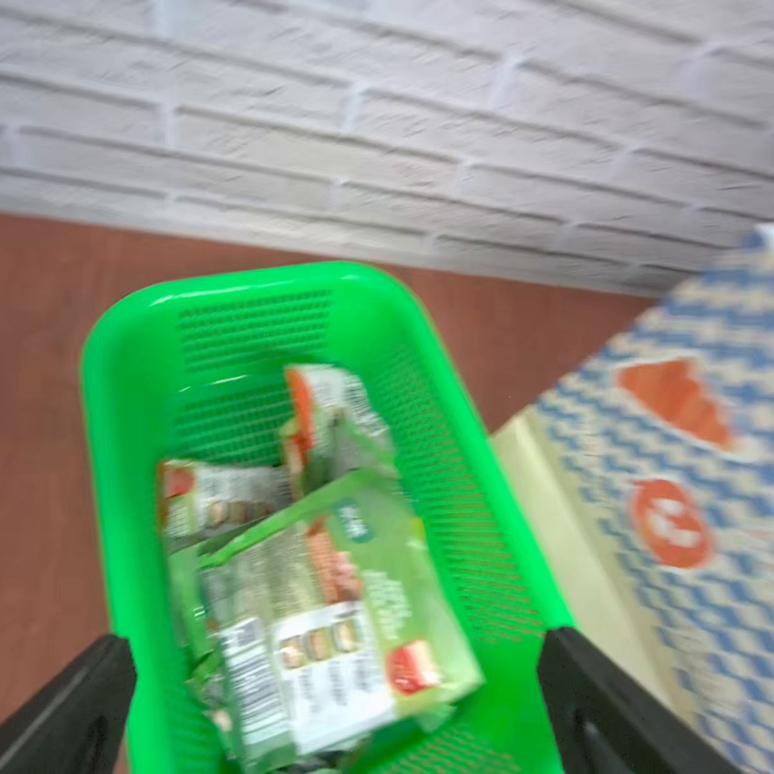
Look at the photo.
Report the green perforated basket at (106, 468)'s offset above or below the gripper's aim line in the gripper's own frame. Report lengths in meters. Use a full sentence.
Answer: For the arm to point straight at the green perforated basket at (106, 468), its up/down shift in the gripper frame is 0.064 meters down.
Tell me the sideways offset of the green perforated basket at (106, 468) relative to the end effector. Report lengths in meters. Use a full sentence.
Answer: The side offset from the fingertips to the green perforated basket at (106, 468) works out to 0.140 meters left.
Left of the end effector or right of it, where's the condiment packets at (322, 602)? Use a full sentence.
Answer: The condiment packets at (322, 602) is positioned to the gripper's left.
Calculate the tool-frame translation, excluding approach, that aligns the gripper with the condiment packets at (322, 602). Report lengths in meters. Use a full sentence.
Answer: The alignment correction needed for the condiment packets at (322, 602) in the tool frame is 0.012 meters left and 0.139 meters down.
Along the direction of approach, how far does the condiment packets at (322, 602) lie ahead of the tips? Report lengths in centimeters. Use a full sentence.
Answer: Along the tool axis, the condiment packets at (322, 602) sits beyond the tool tip by 12.3 centimeters.
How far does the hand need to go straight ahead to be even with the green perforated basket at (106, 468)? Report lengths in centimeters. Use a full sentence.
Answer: Moving straight along its axis, the tool tip reaches the level of the green perforated basket at (106, 468) after 15.1 centimeters.
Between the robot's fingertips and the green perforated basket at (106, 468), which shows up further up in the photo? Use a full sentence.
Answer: The green perforated basket at (106, 468) is further up in the photo.
